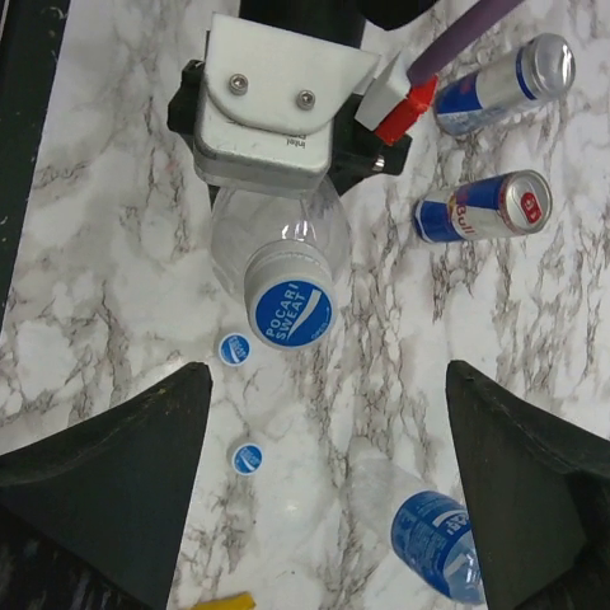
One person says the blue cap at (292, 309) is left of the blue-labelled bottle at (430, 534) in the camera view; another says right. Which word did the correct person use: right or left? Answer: Left.
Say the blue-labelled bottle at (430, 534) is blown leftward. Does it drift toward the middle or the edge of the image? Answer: The middle.
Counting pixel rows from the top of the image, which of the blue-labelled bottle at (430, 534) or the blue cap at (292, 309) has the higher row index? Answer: The blue-labelled bottle.
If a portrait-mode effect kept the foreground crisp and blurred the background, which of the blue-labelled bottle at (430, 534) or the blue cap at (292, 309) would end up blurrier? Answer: The blue-labelled bottle.
